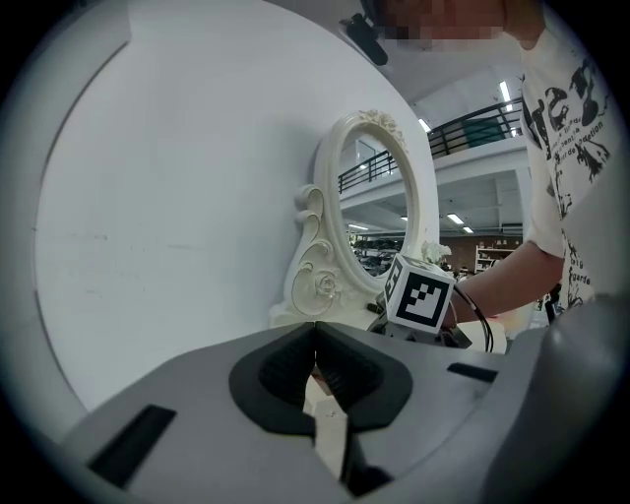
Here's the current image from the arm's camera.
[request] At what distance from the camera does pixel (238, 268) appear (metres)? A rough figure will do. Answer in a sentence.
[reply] The camera sees pixel (238, 268) at a depth of 0.32m.
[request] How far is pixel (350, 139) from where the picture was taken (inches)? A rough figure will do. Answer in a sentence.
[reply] Pixel (350, 139) sits 17in from the camera.
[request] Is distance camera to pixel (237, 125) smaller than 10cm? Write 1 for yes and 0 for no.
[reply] 0
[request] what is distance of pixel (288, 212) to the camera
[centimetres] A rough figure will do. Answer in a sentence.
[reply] The estimated depth of pixel (288, 212) from the camera is 37cm.
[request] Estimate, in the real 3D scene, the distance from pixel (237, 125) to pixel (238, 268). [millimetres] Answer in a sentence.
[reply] The direct distance between pixel (237, 125) and pixel (238, 268) works out to 367mm.
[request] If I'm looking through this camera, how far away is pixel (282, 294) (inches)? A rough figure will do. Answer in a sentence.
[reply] The distance from the camera to pixel (282, 294) is 14in.
